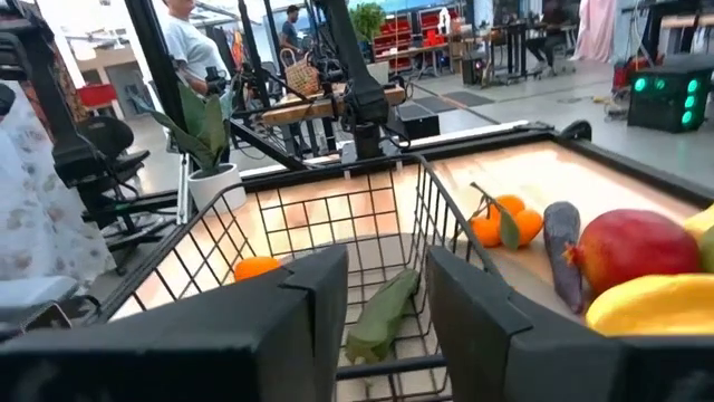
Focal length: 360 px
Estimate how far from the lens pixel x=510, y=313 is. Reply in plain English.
Somewhere near 2.4 inches.

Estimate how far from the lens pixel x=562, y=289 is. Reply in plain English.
Somewhere near 12.9 inches.

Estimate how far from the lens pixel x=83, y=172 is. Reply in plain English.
Somewhere near 26.5 inches.

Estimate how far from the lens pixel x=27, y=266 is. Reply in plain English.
Somewhere near 60.7 inches.

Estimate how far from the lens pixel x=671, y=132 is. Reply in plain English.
Somewhere near 98.4 inches.

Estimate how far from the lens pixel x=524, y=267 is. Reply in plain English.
Somewhere near 15.0 inches.

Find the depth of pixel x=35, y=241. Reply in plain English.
That's 62.5 inches.

